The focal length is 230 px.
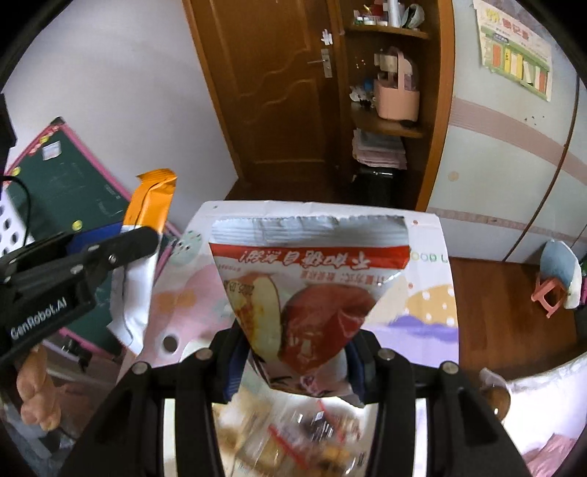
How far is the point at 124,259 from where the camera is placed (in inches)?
3.93

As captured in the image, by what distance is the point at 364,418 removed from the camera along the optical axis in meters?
0.257

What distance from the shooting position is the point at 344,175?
151.1cm

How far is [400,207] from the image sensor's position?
1.107 m

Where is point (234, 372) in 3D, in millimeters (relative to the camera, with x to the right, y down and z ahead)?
(-23, 46, 76)

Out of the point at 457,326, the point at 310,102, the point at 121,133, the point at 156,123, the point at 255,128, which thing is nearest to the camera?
the point at 457,326

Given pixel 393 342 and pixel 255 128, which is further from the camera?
pixel 255 128

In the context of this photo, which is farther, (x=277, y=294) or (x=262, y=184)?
(x=262, y=184)

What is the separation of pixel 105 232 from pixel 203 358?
0.398ft

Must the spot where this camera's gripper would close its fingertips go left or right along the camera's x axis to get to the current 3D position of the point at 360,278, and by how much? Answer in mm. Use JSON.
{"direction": "right", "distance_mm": 19}

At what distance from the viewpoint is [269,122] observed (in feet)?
4.376

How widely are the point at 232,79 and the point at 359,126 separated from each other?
0.959m

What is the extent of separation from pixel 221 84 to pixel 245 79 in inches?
7.24

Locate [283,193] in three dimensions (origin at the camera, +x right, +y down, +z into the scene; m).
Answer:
(-0.074, -0.428, 1.599)

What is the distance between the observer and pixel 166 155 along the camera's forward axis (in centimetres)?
97.7

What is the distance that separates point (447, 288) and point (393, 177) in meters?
0.850

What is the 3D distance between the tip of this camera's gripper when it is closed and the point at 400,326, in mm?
290

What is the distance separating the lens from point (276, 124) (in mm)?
1341

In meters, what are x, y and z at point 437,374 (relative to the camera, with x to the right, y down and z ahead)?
(0.054, 0.046, 0.063)

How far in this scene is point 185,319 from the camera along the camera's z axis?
1.336 ft

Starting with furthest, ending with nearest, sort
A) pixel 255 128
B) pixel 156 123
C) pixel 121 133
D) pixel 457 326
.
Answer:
pixel 255 128, pixel 156 123, pixel 121 133, pixel 457 326

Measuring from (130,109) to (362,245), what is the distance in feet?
3.827

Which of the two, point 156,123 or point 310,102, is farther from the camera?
point 310,102

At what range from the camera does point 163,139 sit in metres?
0.927

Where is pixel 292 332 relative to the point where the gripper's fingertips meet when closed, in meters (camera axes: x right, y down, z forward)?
(-0.001, -0.008, -0.051)

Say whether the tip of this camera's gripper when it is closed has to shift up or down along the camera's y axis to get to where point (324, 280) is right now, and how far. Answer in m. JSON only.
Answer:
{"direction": "up", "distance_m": 0.028}

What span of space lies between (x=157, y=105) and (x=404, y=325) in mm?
1336
